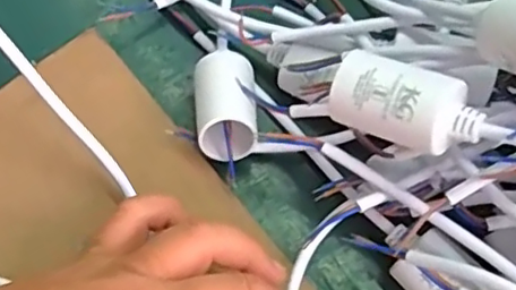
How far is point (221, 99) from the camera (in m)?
0.284
